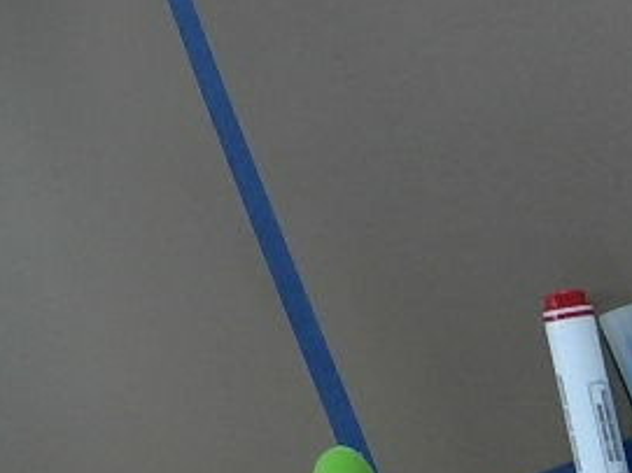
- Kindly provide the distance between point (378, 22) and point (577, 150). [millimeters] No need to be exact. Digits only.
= 87
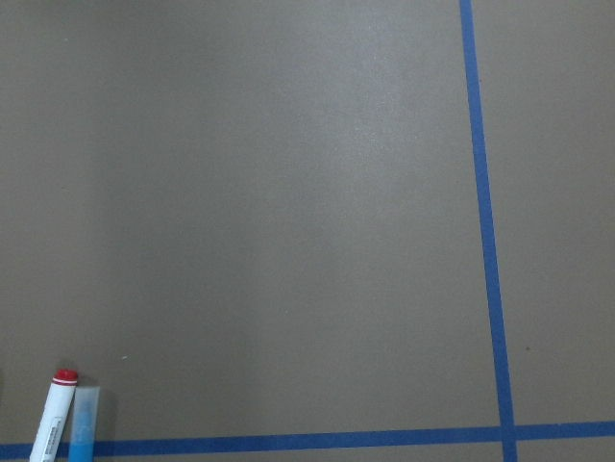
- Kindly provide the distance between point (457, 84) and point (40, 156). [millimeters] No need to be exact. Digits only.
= 338
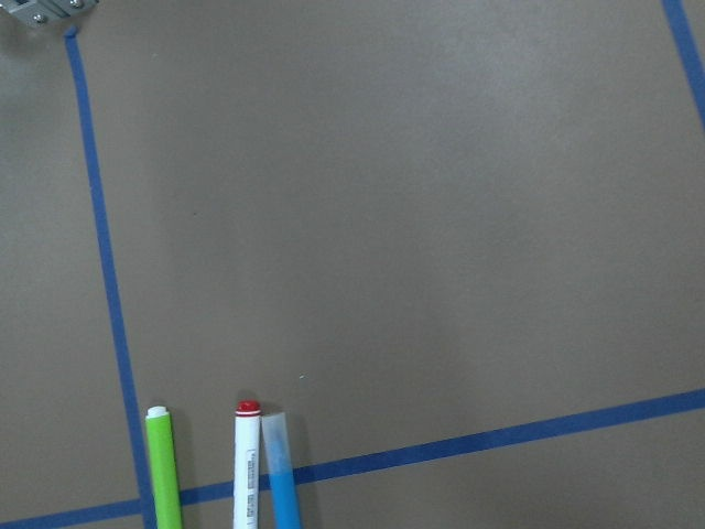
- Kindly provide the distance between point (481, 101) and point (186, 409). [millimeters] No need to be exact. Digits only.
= 280
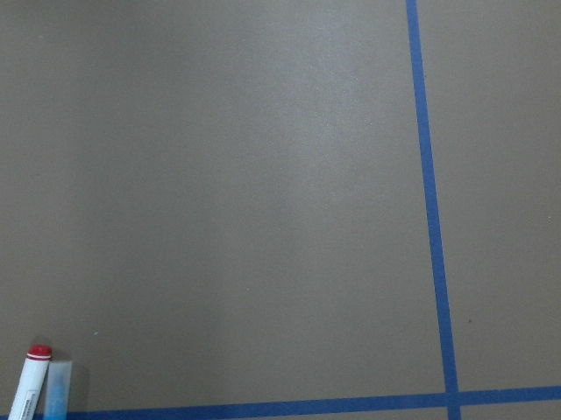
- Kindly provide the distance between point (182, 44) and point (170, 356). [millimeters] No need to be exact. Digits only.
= 264
